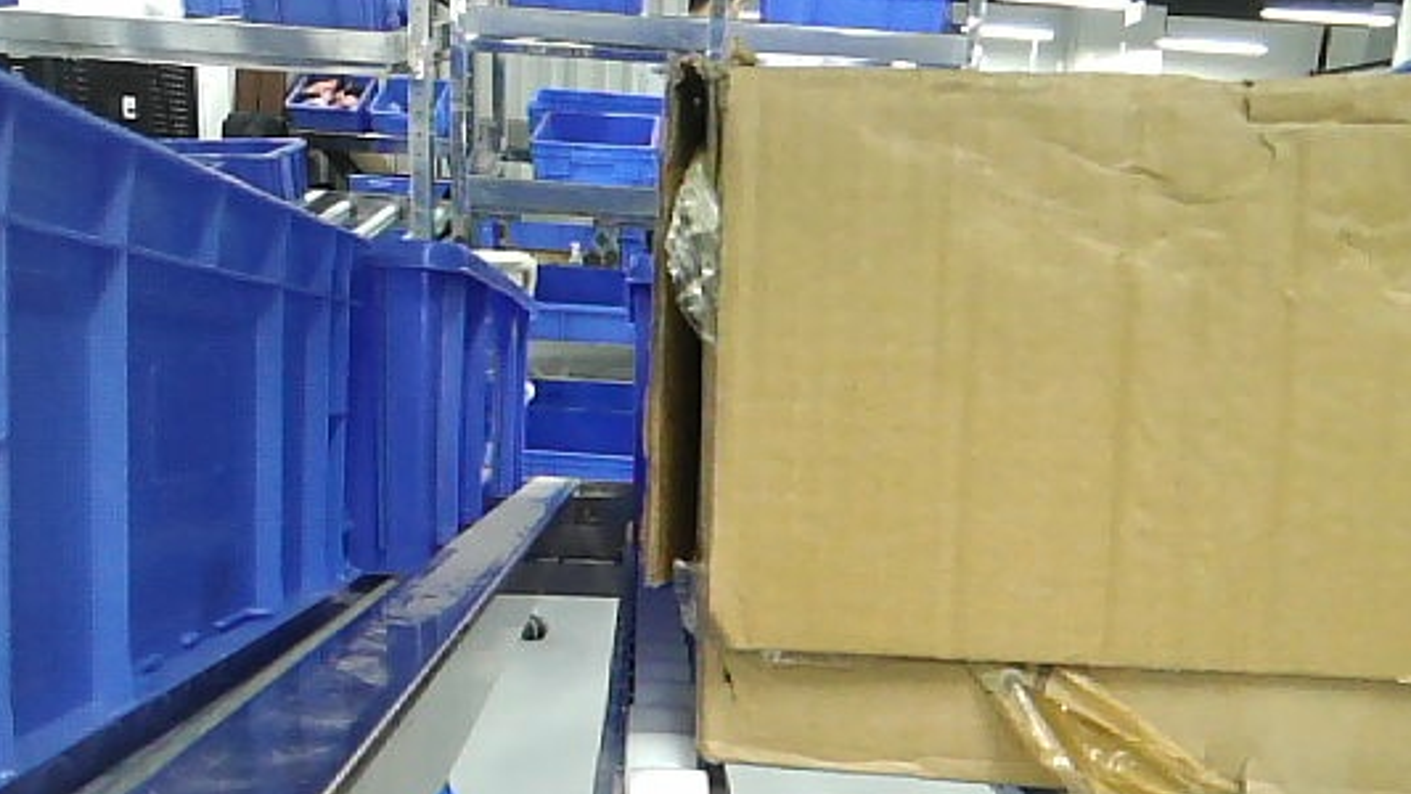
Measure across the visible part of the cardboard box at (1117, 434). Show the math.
Physical size ≈ 15.8 cm
Endpoints: (1115, 691), (1120, 77)
Size in pixels = √((1120 - 1115)² + (691 - 77)²) = 614 px
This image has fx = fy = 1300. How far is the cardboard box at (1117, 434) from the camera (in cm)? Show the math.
Distance from the camera = focal length × physical size / size in pixels = 1300 × 15.8 / 614 = 33.5 cm
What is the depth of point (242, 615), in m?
0.467
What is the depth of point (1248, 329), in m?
0.334
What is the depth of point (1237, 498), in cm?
33.8
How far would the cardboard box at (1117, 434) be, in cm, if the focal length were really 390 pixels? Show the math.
Distance from the camera = focal length × physical size / size in pixels = 390 × 15.8 / 614 = 10.0 cm
